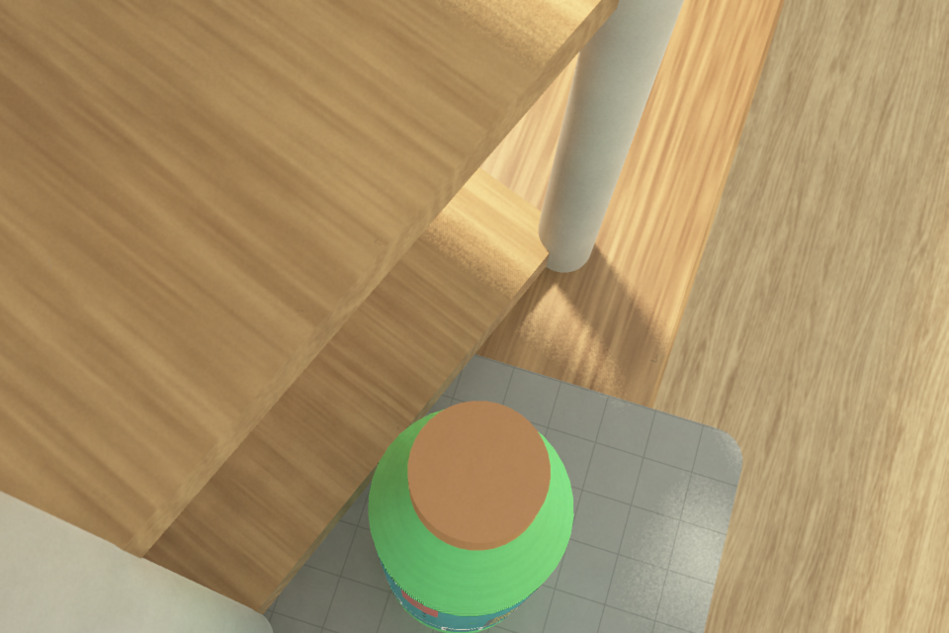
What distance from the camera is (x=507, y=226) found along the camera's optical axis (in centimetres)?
40.6

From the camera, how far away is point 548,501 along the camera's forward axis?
26.0cm

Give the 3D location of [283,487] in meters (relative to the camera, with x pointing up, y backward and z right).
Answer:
(-0.057, -0.373, -0.064)

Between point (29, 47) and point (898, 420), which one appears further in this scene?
point (898, 420)

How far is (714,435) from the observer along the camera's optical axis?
1.310 feet

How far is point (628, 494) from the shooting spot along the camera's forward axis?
0.392 m

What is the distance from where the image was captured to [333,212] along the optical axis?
0.225 meters

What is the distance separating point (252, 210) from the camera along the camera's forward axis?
8.83 inches

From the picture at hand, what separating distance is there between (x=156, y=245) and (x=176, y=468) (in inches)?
1.76

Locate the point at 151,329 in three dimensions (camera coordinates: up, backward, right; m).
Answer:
(-0.003, -0.216, -0.062)

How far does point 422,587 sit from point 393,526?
0.057 feet

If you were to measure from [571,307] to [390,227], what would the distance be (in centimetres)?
19.7

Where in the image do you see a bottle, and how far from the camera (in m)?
(469, 514), 0.232 m

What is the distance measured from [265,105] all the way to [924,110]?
55.22 inches

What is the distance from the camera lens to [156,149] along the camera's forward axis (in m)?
0.228

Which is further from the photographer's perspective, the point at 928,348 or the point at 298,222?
the point at 928,348

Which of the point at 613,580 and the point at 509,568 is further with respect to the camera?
the point at 613,580

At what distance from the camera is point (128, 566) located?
0.643 ft
